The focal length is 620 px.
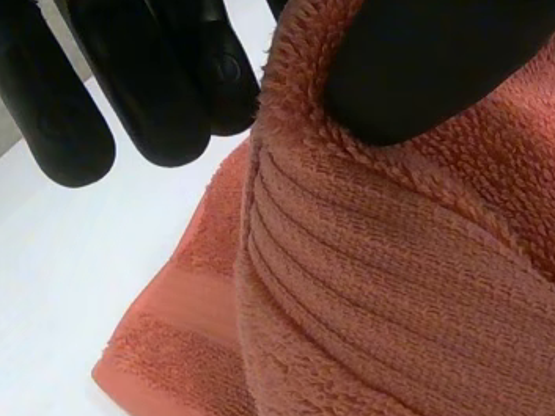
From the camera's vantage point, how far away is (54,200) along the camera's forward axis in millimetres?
481

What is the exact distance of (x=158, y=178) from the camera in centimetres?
40.2

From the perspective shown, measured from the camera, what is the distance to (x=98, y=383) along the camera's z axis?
28.9cm

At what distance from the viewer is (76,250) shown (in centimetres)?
40.2

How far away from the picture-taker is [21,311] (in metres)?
0.39

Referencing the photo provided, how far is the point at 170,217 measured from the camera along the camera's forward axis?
0.36 meters

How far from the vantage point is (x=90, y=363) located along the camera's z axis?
0.31 metres

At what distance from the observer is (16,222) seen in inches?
19.61

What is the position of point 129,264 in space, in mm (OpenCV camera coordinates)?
(-85, 32, 352)

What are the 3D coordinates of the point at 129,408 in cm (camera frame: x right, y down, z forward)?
(-6.4, 8.7, 26.9)

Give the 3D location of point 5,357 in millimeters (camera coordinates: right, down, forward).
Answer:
(-163, 90, 365)

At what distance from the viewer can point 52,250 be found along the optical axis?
16.63 inches
